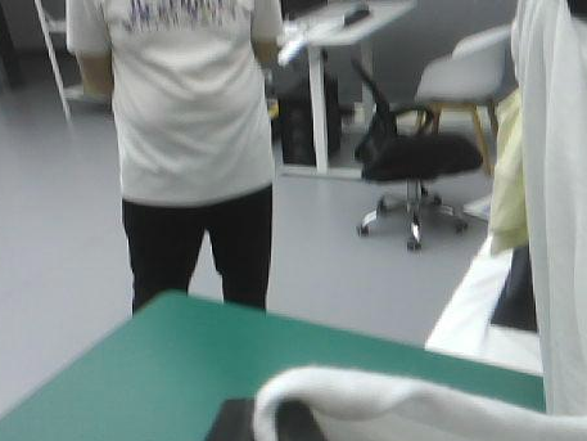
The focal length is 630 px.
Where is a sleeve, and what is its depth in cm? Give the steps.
Pixel: (86, 31)
Edge pixels: (67, 27), (107, 27)
Size in the image = 107 - 67 = 40 px
Real size ≈ 8.5 cm
Distance = focal length × real size / size in the image = 630 × 8.5 / 40 = 133.9 cm
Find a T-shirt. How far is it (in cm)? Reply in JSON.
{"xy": [189, 93], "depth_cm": 138.5}
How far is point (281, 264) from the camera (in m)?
3.064
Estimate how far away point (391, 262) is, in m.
2.970
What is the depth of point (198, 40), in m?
1.346
